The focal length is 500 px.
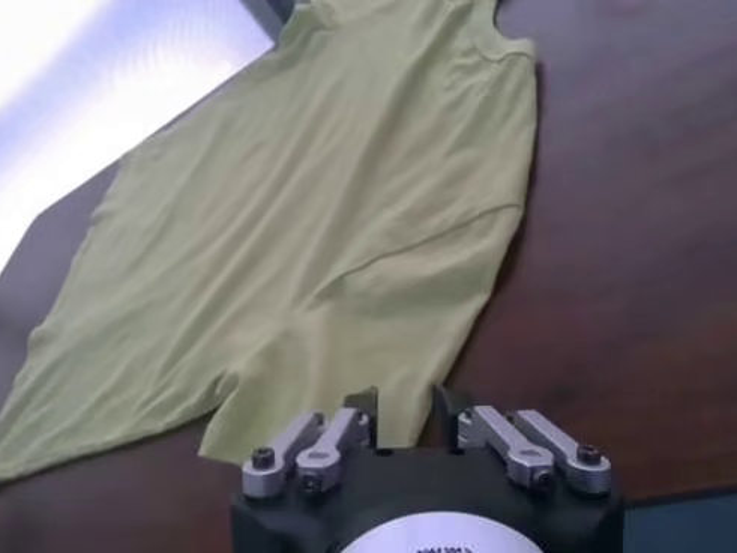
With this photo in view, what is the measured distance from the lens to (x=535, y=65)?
11.61 inches

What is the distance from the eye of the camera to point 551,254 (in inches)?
8.63

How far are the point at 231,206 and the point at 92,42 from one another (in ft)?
2.023

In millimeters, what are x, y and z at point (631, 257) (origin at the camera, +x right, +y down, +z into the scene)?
(107, -8, 197)

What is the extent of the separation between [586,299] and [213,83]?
84.4 cm

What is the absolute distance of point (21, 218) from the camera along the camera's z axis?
3.498 ft

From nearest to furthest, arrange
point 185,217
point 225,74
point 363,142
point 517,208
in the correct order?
point 517,208, point 363,142, point 185,217, point 225,74

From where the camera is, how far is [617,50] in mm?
263

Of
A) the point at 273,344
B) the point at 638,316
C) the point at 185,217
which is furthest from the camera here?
the point at 185,217

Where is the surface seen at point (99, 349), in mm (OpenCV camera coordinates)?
(-221, 60, 412)

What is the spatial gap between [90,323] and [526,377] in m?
0.405

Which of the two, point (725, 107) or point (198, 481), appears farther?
point (198, 481)

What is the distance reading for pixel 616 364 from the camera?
0.177 m

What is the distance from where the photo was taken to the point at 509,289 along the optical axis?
22.2 cm

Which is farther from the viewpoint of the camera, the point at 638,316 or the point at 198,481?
the point at 198,481

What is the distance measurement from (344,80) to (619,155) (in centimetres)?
27.0

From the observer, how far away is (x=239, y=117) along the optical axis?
53.1 centimetres

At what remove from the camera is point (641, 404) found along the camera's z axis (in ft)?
0.543

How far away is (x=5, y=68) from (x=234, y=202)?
70.8cm

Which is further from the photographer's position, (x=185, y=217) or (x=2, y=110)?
(x=2, y=110)

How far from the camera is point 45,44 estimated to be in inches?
32.25

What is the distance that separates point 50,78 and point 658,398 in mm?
1019

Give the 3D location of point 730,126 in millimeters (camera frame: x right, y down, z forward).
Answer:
(153, -63, 202)
